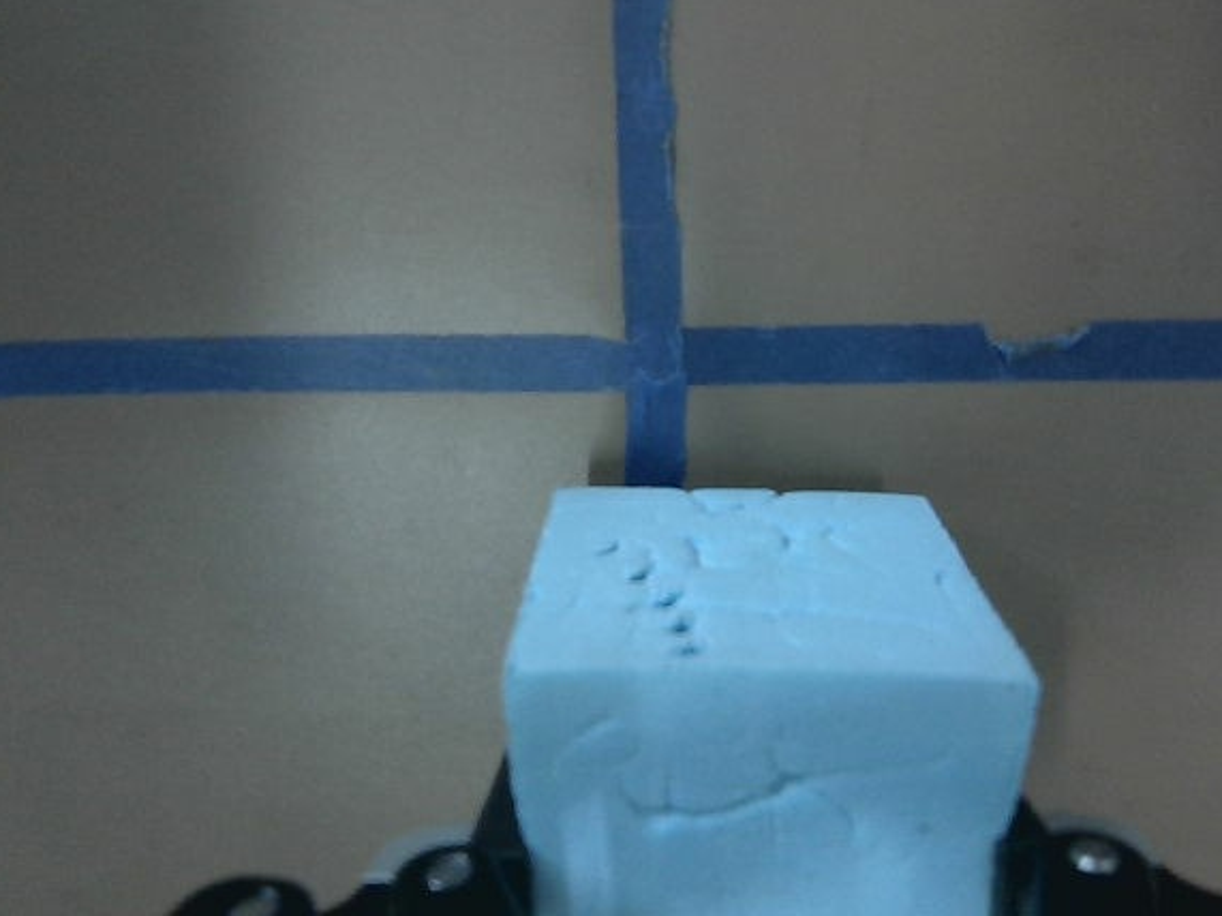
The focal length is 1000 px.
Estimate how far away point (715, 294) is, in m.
0.165
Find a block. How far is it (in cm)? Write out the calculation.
Pixel: (775, 696)
Edges: (506, 701), (1036, 701)
Size in the image = 1036 - 506 = 530 px
Actual size: about 5.8 cm
Distance = focal length * actual size / size in the image = 1000 * 5.8 / 530 = 10.9 cm
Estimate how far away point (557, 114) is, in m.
0.160
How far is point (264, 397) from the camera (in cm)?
17.6
